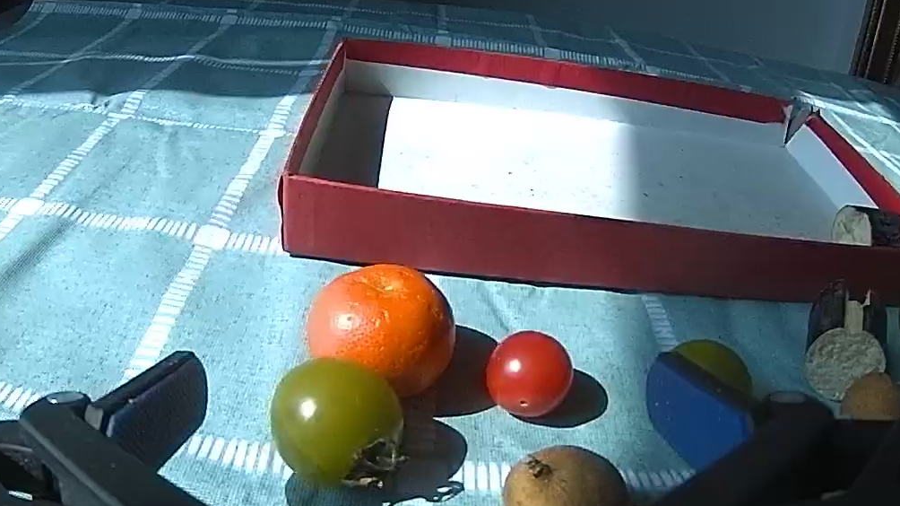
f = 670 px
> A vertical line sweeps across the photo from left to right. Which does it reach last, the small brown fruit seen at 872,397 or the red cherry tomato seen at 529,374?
the small brown fruit
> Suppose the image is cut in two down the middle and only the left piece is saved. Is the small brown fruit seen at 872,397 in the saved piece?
no
